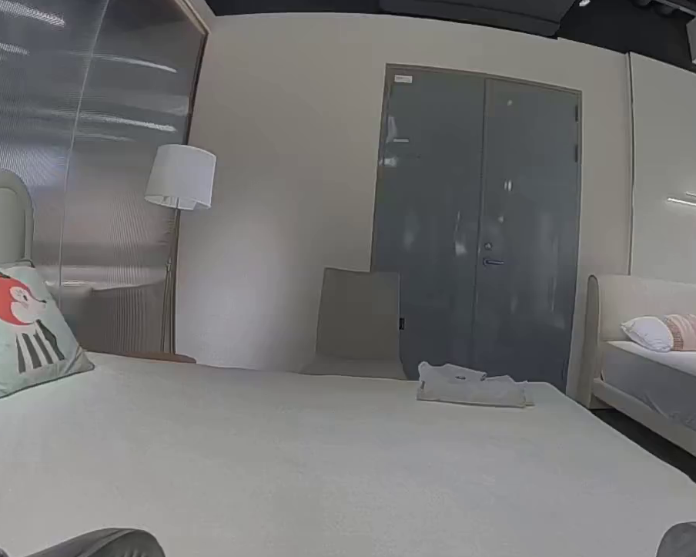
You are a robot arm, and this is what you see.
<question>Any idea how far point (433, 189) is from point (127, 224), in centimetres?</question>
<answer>That's roughly 194.9 centimetres.</answer>
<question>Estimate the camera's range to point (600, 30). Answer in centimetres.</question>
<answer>Estimated at 278.7 centimetres.</answer>
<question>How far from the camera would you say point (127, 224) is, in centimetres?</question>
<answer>It's roughly 238.8 centimetres from the lens.</answer>
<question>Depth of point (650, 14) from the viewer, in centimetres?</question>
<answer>It's 275.2 centimetres away.</answer>
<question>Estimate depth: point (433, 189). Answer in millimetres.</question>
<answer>Its depth is about 2884 millimetres.</answer>
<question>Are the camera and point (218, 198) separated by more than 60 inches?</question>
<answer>yes</answer>
